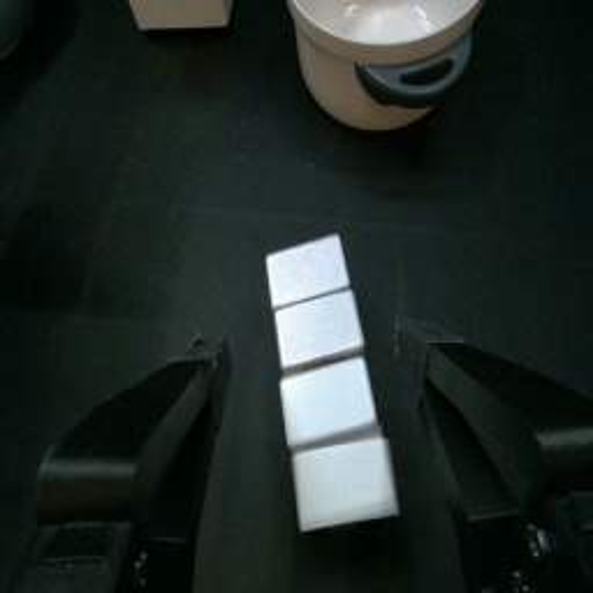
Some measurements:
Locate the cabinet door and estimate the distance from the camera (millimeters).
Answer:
cabinet door not visible
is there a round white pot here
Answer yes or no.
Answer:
yes
